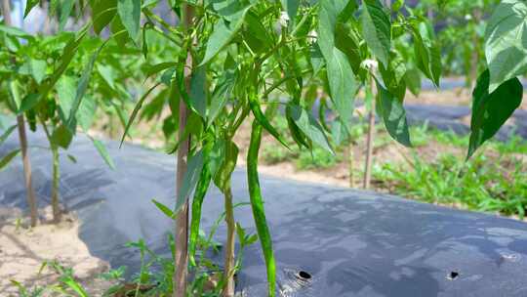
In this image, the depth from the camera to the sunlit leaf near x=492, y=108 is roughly 889mm.
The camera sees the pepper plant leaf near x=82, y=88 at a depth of 939mm.
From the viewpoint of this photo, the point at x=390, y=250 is 1188mm away.
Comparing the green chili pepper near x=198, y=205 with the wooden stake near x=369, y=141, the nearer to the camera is the green chili pepper.
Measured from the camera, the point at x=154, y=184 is 1759mm away.
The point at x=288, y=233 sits 1311mm from the camera.
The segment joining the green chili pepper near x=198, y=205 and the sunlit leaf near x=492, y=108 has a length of 324mm.
